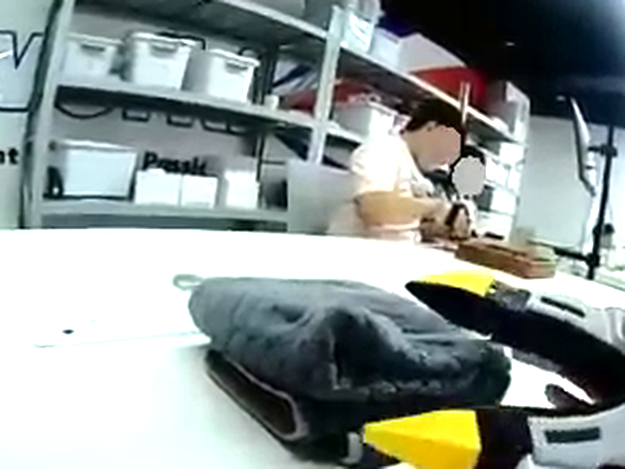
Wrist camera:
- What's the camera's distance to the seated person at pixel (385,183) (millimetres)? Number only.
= 1580
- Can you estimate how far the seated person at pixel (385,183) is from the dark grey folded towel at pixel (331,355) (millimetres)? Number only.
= 1410
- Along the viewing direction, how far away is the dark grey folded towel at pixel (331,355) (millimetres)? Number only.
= 213
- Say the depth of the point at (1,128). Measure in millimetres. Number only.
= 2020
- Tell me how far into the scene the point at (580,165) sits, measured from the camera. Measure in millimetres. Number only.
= 1792
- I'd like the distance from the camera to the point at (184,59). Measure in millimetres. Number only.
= 2012
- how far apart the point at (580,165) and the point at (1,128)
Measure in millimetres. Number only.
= 2873
